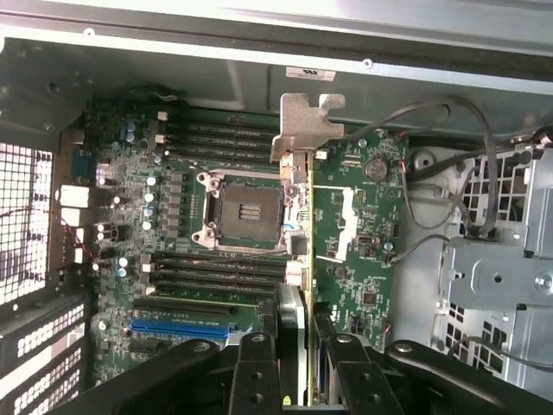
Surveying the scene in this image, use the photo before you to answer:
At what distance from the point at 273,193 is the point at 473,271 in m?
0.173

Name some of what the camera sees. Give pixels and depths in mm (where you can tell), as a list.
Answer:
- gpu (301, 215)
- motherboard (362, 259): 325 mm

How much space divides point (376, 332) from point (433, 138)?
0.197 metres

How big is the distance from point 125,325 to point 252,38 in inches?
11.09

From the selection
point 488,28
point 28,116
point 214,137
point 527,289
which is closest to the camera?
point 28,116

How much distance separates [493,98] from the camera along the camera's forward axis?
0.692ft

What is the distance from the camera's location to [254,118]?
1.031 ft

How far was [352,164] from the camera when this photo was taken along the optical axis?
12.58 inches

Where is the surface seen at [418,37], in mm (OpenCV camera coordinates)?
(143, -174, 336)

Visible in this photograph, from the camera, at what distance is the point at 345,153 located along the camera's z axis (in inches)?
12.56

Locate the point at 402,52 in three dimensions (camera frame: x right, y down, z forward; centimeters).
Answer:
(6.4, -8.0, 17.0)

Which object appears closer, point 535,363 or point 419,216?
point 535,363

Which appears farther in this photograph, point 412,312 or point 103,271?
point 412,312

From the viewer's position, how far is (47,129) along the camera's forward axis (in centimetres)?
24.5

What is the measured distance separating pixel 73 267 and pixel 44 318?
0.062 meters

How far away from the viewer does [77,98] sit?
0.839 feet

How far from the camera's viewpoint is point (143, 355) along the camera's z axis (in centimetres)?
32.4

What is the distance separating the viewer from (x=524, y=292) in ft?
0.819
